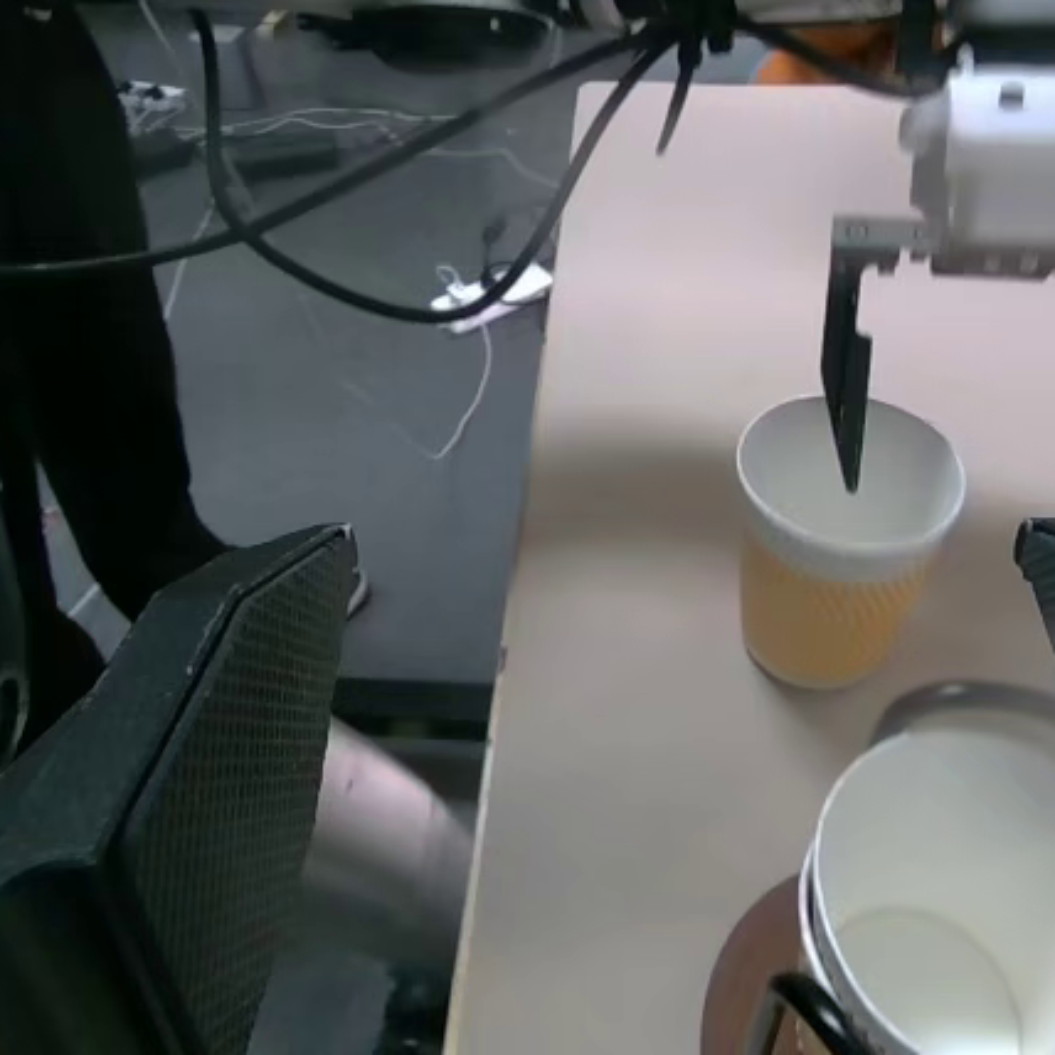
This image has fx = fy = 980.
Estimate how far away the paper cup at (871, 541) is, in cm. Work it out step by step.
Real span ~ 6.2 cm
Opposite edges: (743, 545), (942, 539)
Span in the image = sqrt((942 - 743)**2 + (545 - 539)**2) = 199 px
Distance = focal length * real span / span in the image = 980 * 6.2 / 199 = 30.5 cm
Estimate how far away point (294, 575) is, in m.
0.09
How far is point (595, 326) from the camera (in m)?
0.50
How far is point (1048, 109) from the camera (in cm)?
22.9
